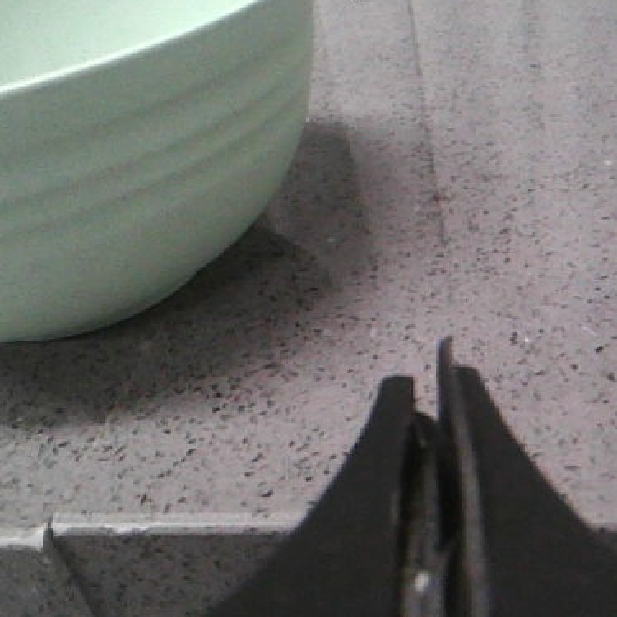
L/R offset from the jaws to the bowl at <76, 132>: left 8.0 cm
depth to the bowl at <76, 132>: 18.2 cm
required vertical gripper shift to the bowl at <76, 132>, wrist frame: up 2.4 cm
